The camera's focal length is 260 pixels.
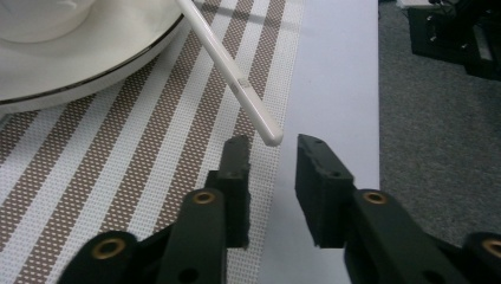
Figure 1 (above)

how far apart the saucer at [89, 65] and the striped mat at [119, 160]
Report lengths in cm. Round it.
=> 6 centimetres.
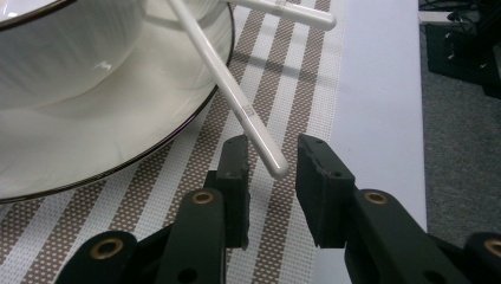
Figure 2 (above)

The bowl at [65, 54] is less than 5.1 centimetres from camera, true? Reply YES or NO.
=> NO.
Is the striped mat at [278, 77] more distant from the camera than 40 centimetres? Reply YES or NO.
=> NO.
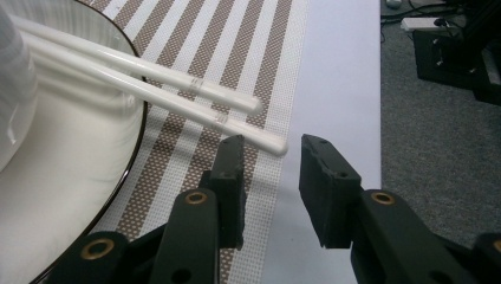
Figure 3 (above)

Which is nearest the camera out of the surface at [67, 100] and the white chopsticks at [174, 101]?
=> The white chopsticks at [174, 101].
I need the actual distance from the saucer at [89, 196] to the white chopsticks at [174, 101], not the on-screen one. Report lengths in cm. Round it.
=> 6 centimetres.
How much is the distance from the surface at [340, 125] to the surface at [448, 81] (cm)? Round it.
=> 119 centimetres.
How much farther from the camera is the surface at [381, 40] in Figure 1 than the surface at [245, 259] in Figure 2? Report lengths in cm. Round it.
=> 100 centimetres.
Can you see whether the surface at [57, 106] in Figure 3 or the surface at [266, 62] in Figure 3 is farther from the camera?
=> The surface at [266, 62] in Figure 3.
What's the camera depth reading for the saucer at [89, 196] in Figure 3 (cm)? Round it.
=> 12 centimetres.
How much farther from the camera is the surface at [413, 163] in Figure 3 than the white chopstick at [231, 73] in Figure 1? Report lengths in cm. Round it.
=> 78 centimetres.
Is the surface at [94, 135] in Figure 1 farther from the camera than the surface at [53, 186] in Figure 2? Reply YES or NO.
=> YES.
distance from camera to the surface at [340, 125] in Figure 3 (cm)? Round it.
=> 16 centimetres.
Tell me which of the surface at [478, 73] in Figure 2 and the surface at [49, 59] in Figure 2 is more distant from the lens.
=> The surface at [478, 73] in Figure 2.
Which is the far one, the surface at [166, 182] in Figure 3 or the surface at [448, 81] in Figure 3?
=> The surface at [448, 81] in Figure 3.
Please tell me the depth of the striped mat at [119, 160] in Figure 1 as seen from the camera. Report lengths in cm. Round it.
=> 13 centimetres.
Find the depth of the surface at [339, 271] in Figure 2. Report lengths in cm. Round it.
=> 12 centimetres.
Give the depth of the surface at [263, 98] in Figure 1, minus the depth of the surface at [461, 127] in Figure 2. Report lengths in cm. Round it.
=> -81 centimetres.
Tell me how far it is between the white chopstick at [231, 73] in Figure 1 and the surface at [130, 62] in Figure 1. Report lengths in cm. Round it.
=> 5 centimetres.
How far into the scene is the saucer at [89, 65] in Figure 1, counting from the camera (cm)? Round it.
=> 14 centimetres.
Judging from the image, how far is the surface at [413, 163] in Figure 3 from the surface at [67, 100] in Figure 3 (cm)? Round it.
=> 100 centimetres.
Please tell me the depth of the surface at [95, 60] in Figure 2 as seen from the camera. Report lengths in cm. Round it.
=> 10 centimetres.
